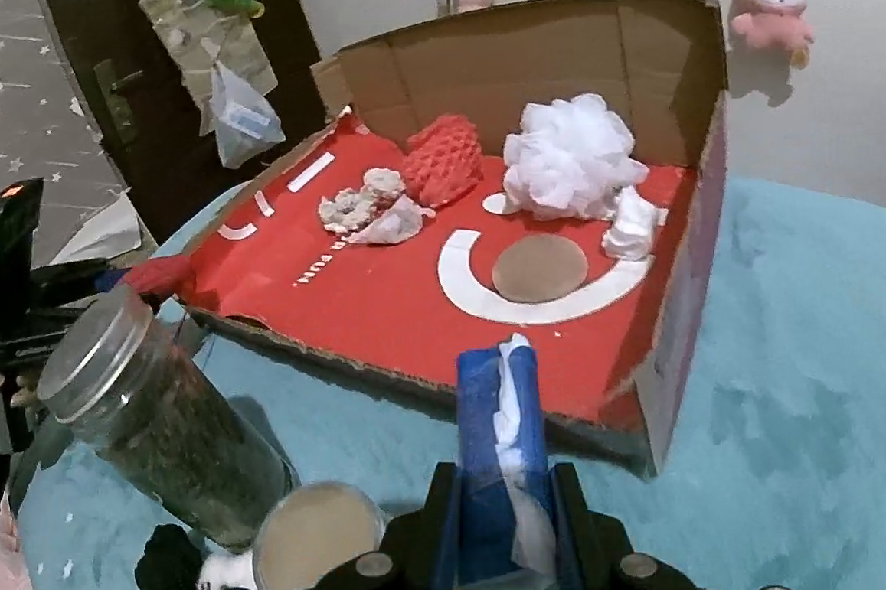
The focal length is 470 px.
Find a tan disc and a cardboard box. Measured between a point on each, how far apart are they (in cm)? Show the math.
Tan disc: pixel (541, 268), depth ≈ 26.2 cm
Cardboard box: pixel (648, 53), depth ≈ 26.6 cm
Difference across the image ≈ 17.9 cm
Depth difference = 26.6 - 26.2 = 0.4 cm
Distance = √(difference across the image² + depth difference²) = √(17.9² + 0.4²) = 17.9 cm
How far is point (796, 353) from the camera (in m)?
0.196
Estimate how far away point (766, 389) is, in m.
0.188
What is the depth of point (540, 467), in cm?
11.7
